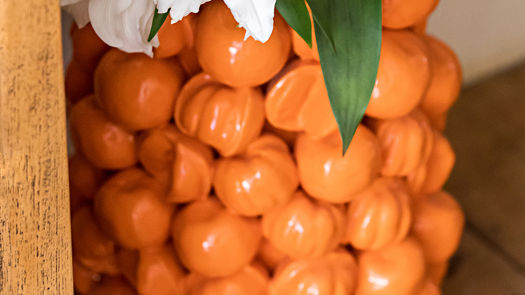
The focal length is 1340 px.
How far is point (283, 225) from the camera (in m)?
1.111
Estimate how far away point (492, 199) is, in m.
1.503
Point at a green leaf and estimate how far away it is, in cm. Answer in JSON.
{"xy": [348, 25], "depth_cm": 103.2}
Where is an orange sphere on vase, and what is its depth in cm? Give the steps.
Position in the image: (238, 48)
Endpoints: (194, 29), (283, 65)
Span in the image = √((283 − 194)² + (65 − 29)²) = 96 px
True span ≈ 7.5 cm
Distance from the camera = focal length × true span / span in the image = 1340 × 7.5 / 96 = 104.7 cm
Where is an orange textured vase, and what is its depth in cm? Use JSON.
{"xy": [265, 207], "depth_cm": 110.1}
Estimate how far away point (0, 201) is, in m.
0.873
